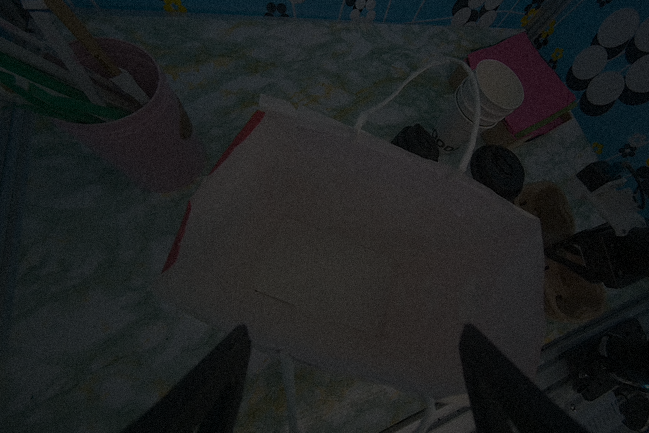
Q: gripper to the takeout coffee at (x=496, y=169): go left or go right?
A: Right.
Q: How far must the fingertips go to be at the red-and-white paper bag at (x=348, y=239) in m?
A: 0.31 m.
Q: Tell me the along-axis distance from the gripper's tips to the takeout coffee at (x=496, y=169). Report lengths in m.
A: 0.29 m.
